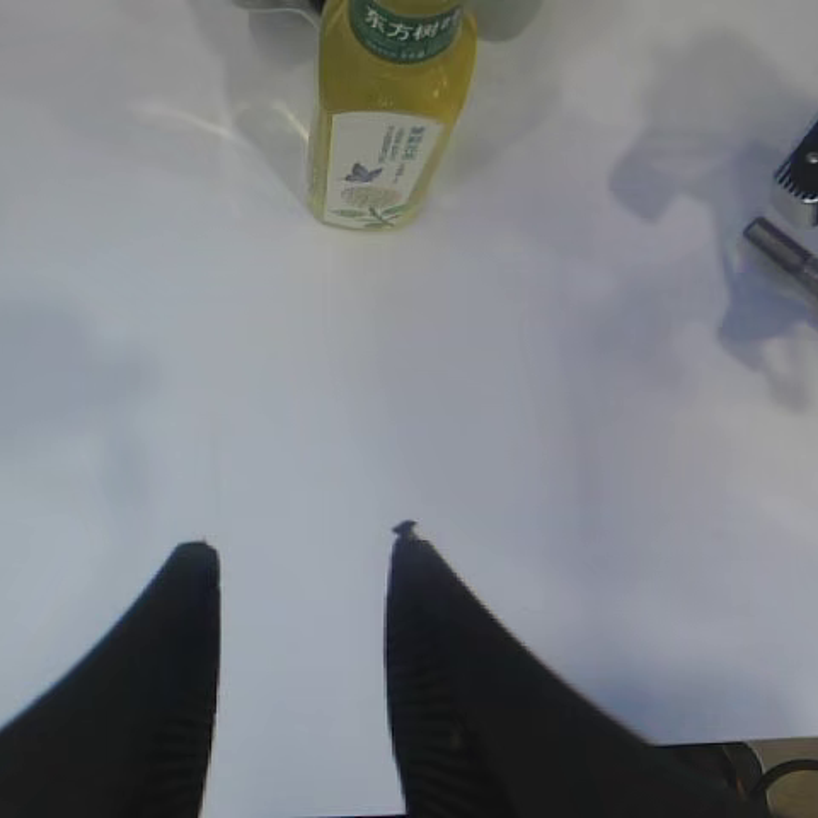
Operator: The bottle within 7 inches of the fingers' ends? Reply YES or NO.
Robot: NO
